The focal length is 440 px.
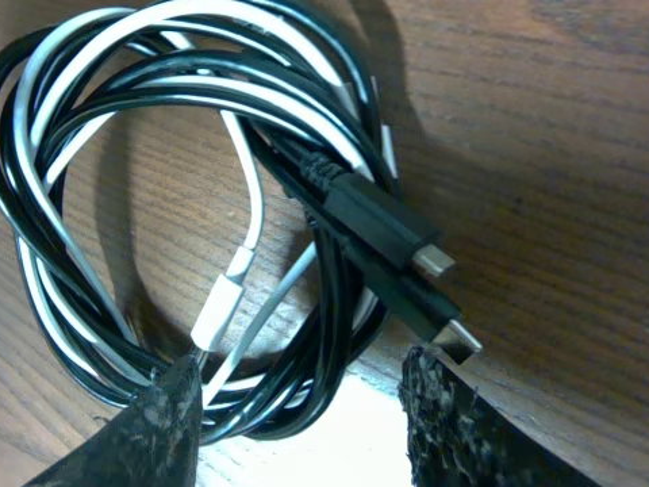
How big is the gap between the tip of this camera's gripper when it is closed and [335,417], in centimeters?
3.2

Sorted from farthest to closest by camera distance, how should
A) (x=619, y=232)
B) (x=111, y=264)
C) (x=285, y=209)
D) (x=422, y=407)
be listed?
(x=111, y=264) > (x=285, y=209) > (x=619, y=232) > (x=422, y=407)

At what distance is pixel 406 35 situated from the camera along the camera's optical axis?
10.9cm

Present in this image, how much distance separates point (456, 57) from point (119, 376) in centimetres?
12.6

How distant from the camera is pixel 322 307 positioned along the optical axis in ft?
0.330

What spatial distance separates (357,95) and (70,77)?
0.070 m

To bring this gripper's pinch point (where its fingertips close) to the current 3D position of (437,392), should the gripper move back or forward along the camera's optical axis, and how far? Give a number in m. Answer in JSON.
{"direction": "back", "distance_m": 0.018}

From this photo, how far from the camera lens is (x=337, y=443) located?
4.80 inches

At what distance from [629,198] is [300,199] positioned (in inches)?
2.71

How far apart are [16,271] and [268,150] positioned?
0.128 metres

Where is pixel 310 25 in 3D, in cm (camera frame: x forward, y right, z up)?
(9.8, -0.3, 4.9)

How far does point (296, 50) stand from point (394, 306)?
5.8 centimetres

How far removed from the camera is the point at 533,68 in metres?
0.100

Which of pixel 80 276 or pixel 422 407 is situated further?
pixel 80 276

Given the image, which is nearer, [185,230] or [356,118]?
[356,118]

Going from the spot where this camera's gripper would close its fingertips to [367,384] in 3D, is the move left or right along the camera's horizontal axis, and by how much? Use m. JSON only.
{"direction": "right", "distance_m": 0.018}

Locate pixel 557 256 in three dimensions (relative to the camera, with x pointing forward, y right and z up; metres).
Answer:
(0.101, 0.052, -0.003)

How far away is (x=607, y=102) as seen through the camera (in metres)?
0.096

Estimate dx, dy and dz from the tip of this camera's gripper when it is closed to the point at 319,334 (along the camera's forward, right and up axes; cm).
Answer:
(0.9, 0.6, 1.3)

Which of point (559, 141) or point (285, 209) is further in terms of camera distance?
point (285, 209)

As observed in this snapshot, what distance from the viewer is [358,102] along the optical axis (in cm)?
10.0

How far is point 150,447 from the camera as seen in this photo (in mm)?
61

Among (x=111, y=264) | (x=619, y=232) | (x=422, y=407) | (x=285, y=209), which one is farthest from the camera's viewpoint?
(x=111, y=264)

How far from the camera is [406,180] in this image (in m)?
0.111

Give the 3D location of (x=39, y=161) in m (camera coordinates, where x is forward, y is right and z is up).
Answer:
(0.113, -0.077, 0.022)

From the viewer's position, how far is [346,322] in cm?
10.0
